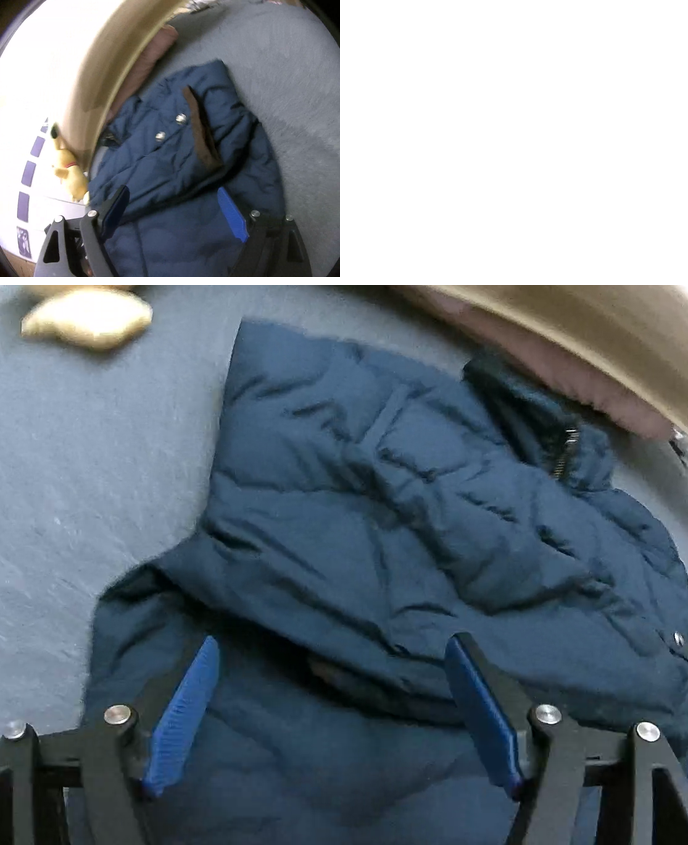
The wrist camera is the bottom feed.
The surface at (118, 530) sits 0.157 m from the camera.
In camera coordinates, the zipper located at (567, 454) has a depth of 0.251 m.
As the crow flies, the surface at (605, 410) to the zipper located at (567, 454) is 0.345 m.
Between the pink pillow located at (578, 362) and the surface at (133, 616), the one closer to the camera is the surface at (133, 616).
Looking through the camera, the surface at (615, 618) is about 0.181 m away.
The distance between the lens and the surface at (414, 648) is 0.143 m.
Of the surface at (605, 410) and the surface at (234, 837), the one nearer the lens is the surface at (234, 837).
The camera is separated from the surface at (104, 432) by 0.175 m.
